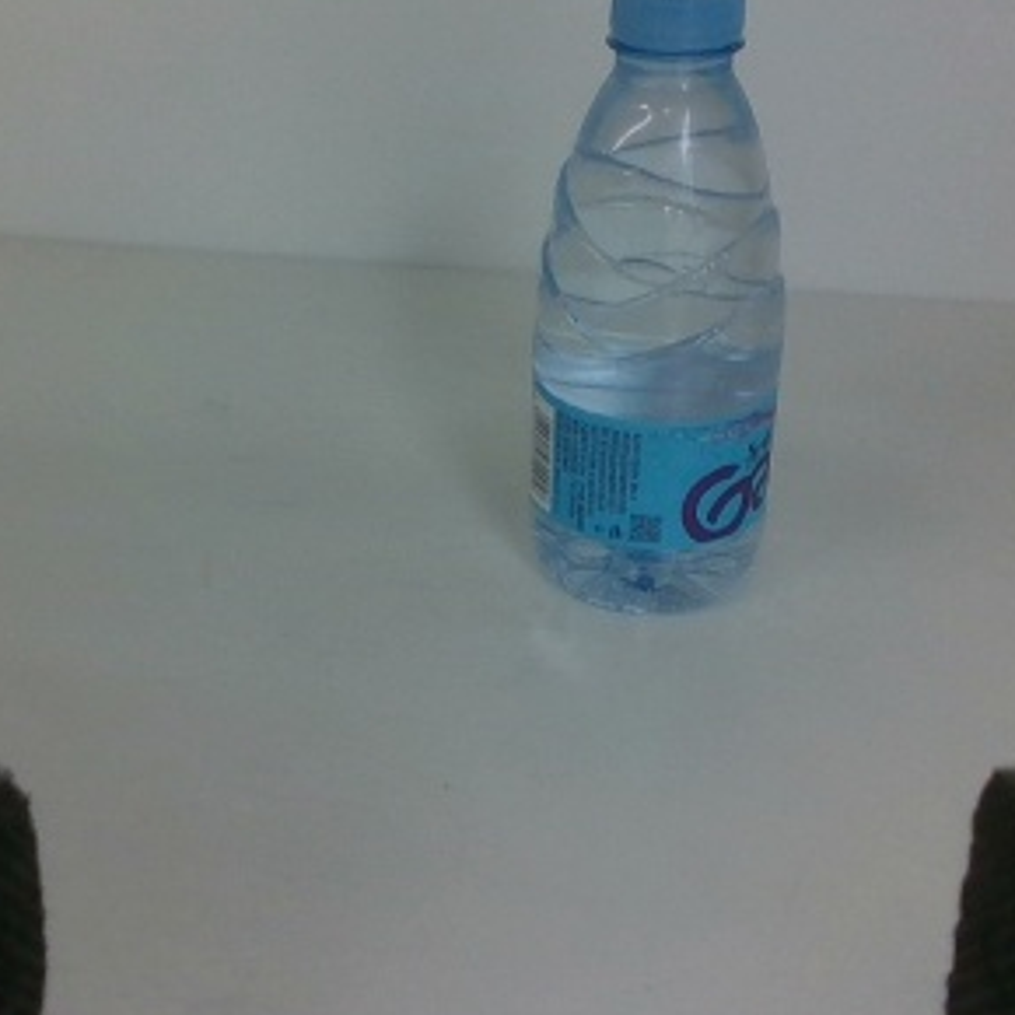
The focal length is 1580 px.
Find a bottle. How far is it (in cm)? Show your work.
Location: (659, 253)
Endpoints: (540, 290), (782, 290)
Apparent size = 782 - 540 = 242 px
Physical size ~ 6.0 cm
Distance from the camera = focal length * physical size / apparent size = 1580 * 6.0 / 242 = 39.2 cm
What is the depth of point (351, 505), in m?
0.486
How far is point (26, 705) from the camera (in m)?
0.401
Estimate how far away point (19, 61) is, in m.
0.644
